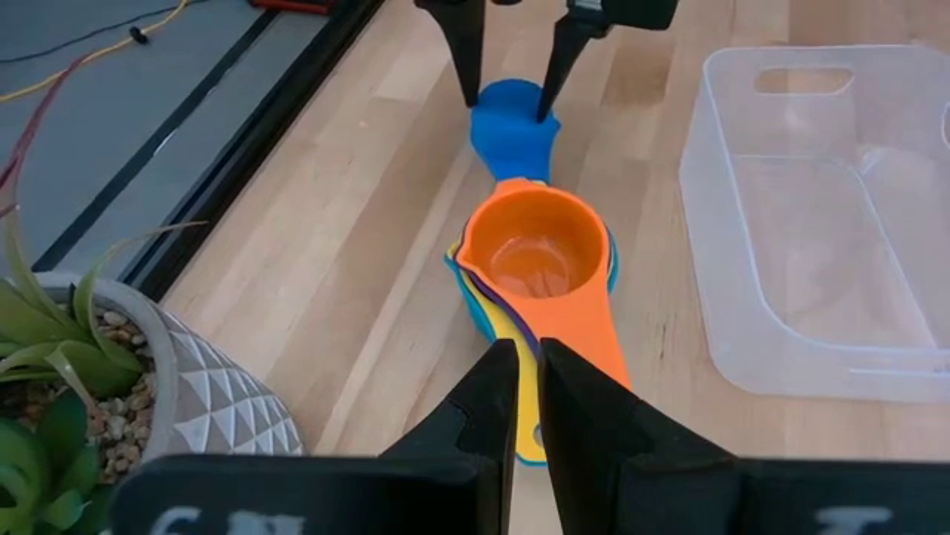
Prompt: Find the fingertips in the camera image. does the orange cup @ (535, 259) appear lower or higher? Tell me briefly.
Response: The orange cup @ (535, 259) is higher in the camera image.

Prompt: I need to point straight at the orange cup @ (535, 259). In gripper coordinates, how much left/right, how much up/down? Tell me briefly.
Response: It's 21 millimetres right and 30 millimetres down.

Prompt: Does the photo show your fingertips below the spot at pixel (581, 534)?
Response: No.

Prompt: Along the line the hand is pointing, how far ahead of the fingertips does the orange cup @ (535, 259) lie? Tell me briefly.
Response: The orange cup @ (535, 259) is 162 millimetres ahead.

